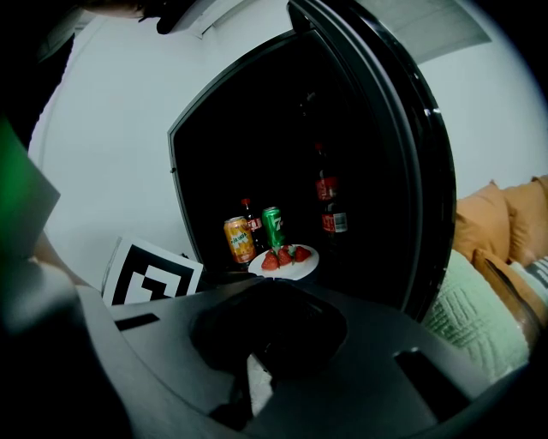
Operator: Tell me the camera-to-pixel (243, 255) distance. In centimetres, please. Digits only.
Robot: 30.7
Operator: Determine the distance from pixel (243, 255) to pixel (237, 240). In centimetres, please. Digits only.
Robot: 4.0
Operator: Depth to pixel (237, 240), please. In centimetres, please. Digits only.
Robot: 30.1
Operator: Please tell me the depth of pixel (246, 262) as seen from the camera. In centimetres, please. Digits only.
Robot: 31.0
